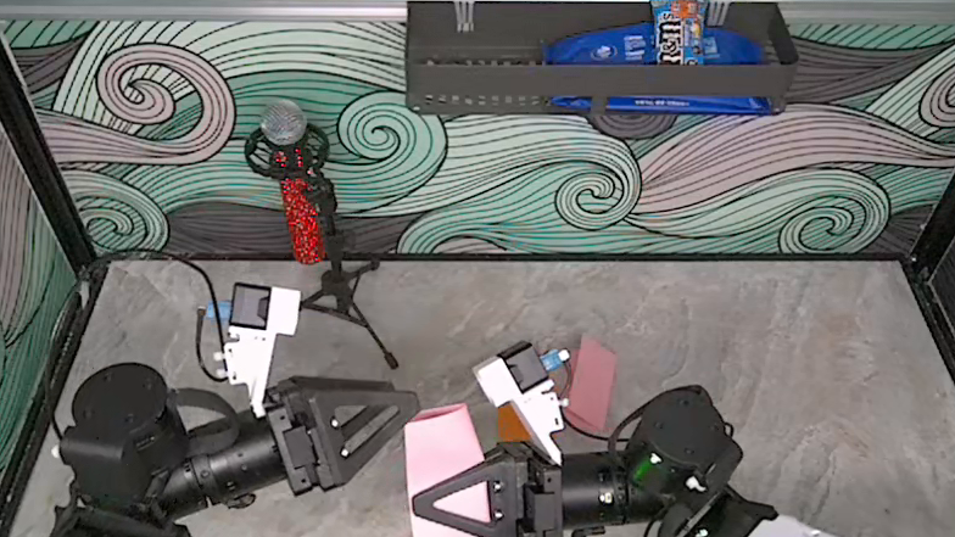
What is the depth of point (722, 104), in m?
0.91
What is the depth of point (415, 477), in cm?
64.8
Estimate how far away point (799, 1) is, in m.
0.97
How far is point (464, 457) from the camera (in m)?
0.65
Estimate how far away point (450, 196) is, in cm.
119.7
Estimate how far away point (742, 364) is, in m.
1.12
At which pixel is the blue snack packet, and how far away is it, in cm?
(679, 35), 91.7 cm
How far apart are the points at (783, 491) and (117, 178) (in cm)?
92.7
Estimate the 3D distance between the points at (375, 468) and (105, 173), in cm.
77.0
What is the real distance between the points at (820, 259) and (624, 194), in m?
0.30
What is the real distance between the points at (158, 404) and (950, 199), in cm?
107.6
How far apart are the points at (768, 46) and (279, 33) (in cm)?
55.0
